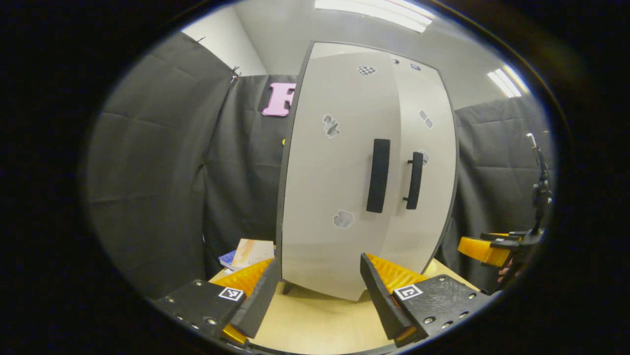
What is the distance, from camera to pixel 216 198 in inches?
35.31

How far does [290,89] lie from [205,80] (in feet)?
2.066

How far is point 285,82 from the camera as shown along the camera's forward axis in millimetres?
977

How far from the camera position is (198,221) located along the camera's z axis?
0.798 meters

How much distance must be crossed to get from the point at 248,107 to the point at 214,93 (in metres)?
0.296

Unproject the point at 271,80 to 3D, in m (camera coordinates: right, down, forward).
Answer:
(-0.338, -0.867, 0.954)

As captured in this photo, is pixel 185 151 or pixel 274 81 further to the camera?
pixel 274 81

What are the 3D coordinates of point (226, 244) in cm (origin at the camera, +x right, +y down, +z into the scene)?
(-65.2, 53.4, 92.1)

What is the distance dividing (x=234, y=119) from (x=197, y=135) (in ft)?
0.953

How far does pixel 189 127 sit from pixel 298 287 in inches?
41.65

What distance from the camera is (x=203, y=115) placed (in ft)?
2.420

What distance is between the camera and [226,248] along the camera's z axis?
3.027 feet

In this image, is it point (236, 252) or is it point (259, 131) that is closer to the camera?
point (236, 252)

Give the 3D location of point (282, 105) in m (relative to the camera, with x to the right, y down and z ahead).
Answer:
(-0.235, -0.587, 0.974)

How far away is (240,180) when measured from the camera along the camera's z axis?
92.1 cm

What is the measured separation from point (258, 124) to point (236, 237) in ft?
2.935

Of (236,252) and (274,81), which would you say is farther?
(274,81)

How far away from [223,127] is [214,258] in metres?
1.103

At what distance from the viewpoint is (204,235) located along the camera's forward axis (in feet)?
2.893

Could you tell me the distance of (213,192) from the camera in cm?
89.1

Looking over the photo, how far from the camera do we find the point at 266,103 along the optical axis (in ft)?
3.108
